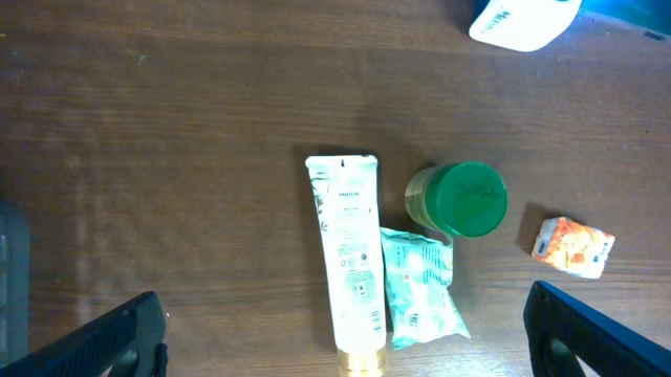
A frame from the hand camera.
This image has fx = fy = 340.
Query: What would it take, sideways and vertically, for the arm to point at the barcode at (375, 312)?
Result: 3.8 centimetres right, then 17.6 centimetres down
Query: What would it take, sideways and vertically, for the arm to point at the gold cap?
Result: 3.1 centimetres right, then 20.9 centimetres down
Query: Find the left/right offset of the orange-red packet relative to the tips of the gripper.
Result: 25.5 centimetres right
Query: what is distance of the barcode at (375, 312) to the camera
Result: 32.3 centimetres
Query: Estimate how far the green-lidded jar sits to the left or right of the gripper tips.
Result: 10.1 centimetres right
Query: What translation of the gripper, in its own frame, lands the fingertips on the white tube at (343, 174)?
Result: 0.7 centimetres right, then 6.4 centimetres down, then 24.1 centimetres forward
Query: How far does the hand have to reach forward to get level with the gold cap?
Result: 14.1 centimetres
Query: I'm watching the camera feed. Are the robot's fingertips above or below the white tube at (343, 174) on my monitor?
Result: below
